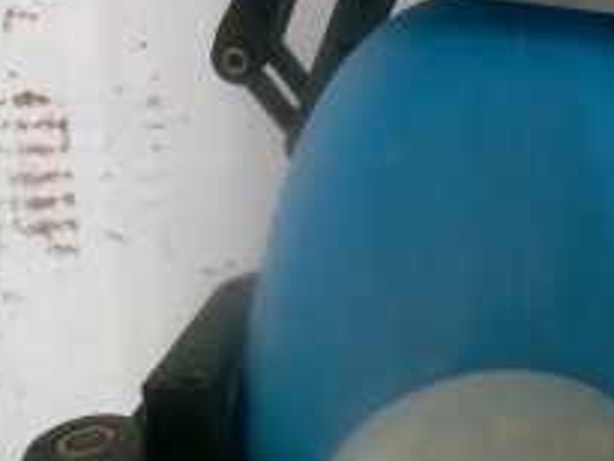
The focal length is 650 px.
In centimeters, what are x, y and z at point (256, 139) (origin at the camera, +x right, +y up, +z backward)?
(-2.2, 4.1, -30.5)

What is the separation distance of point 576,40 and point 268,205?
0.780 ft

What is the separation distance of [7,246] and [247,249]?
0.370 feet

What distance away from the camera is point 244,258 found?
0.315 meters

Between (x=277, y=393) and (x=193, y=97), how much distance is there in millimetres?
247

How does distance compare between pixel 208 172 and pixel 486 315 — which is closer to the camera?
pixel 486 315

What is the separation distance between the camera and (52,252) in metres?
0.326

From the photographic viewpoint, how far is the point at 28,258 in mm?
328

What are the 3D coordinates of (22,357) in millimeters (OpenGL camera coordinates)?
(-138, -63, -337)

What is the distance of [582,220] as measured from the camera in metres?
0.069

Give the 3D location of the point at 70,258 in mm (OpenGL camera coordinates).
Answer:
(-110, -14, -325)

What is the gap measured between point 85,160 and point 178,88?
55 millimetres

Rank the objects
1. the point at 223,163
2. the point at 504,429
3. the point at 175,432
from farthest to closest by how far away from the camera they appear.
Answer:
the point at 223,163 > the point at 175,432 > the point at 504,429

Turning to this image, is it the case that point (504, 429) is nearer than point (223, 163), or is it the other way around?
point (504, 429)

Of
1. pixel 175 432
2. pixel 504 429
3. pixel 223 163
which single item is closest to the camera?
pixel 504 429

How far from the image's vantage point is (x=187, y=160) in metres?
0.311

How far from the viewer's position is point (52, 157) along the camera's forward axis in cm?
31.8

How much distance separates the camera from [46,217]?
0.323 m

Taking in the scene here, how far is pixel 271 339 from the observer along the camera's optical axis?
77 millimetres

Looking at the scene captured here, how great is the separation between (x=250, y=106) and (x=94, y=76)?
0.070 m

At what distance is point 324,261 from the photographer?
0.075 metres

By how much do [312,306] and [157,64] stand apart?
253 mm

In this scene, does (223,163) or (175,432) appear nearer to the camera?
(175,432)
